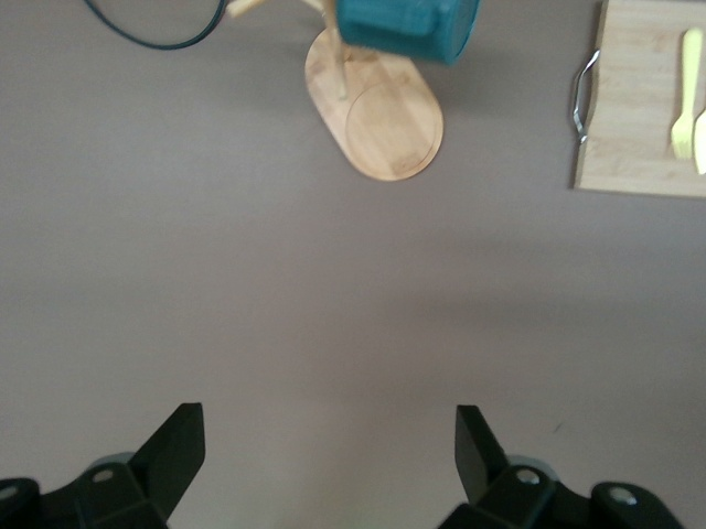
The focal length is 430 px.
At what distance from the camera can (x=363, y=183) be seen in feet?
1.936

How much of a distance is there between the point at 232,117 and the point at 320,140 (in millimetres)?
123

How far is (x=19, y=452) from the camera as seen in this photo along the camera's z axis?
2.177 feet

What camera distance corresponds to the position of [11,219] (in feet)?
1.970

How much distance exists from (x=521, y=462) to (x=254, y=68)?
2.287 feet

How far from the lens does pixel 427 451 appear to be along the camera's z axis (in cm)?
66.0

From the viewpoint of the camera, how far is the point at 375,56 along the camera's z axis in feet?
1.806

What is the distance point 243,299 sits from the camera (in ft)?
2.031

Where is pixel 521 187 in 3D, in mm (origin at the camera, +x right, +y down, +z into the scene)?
(228, -113, 590)

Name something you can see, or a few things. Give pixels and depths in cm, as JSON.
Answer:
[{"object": "cup", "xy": [403, 29], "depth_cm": 33.2}, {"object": "rack", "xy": [382, 115], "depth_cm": 56.4}]

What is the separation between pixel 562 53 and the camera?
1.834 ft

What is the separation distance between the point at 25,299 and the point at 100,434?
0.234m

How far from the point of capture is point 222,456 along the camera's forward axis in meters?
0.664

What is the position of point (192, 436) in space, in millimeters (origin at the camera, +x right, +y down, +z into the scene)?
(-55, 56, 142)

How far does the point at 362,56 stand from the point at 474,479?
542 mm

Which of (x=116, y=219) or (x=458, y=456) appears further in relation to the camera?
(x=116, y=219)

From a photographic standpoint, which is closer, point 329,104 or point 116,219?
point 329,104
